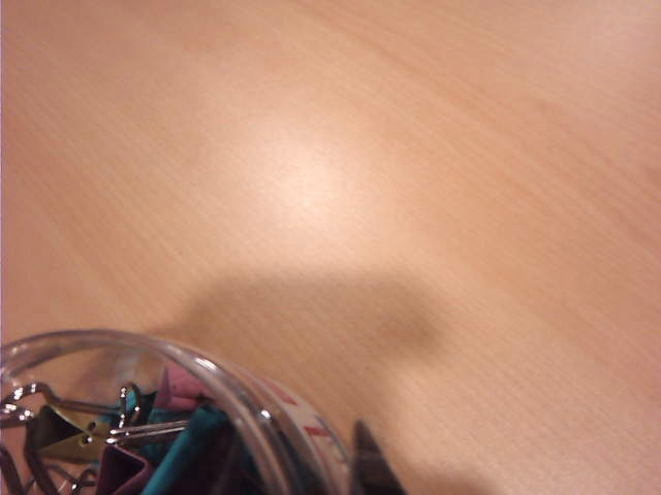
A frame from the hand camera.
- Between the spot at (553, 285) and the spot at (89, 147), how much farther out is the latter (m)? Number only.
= 0.061
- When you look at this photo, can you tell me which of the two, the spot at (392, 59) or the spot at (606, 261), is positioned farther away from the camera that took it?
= spot at (392, 59)
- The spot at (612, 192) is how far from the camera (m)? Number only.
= 0.141
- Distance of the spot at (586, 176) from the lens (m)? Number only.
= 0.145
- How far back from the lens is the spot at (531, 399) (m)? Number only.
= 0.125
